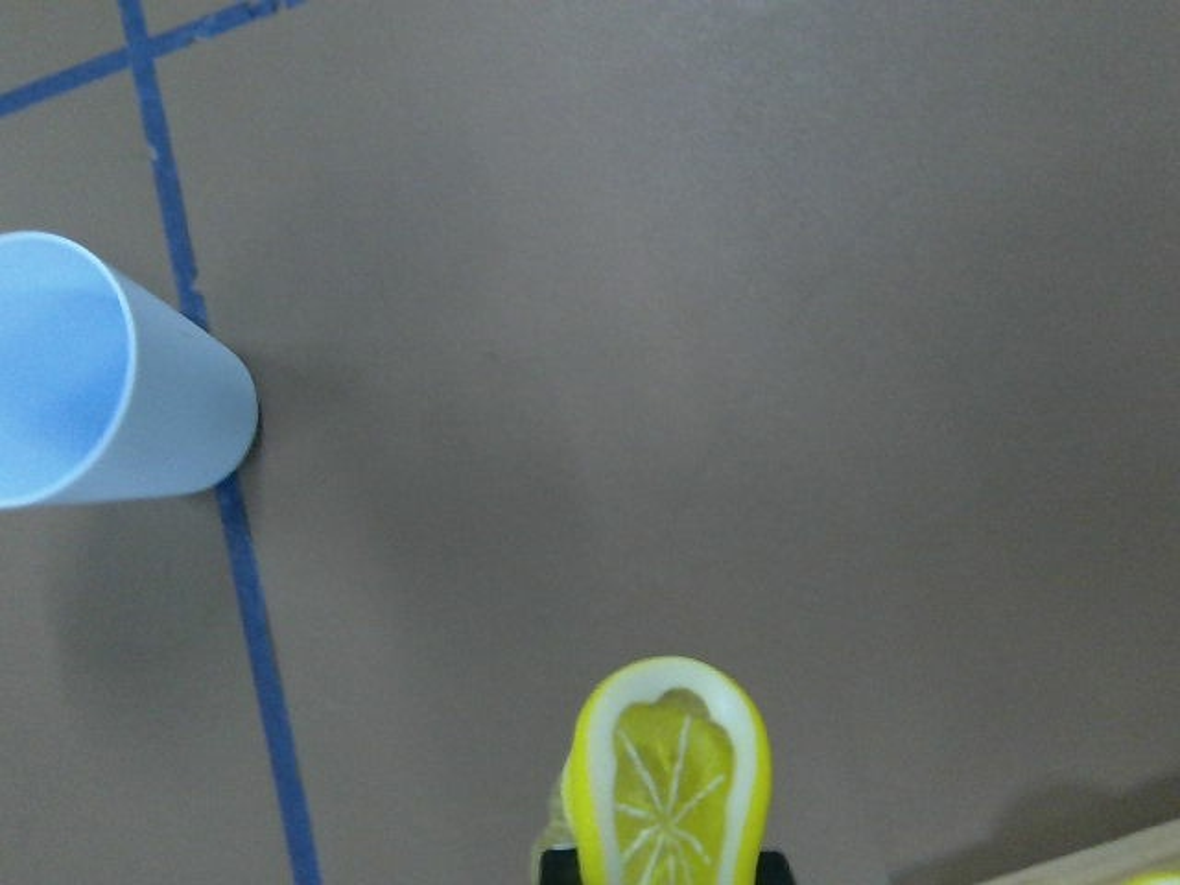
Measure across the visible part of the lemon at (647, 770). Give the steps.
Physical size ≈ 3.6 cm
Edges: (565, 770), (769, 770)
Size in the image = 769 - 565 = 204 px
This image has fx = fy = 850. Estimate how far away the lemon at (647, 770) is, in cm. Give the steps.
Distance = focal length * physical size / size in the image = 850 * 3.6 / 204 = 15.0 cm
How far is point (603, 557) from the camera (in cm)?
28.8
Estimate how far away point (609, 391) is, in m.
0.296
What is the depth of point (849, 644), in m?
0.274
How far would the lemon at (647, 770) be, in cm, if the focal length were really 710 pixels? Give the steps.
Distance = focal length * physical size / size in the image = 710 * 3.6 / 204 = 12.5 cm
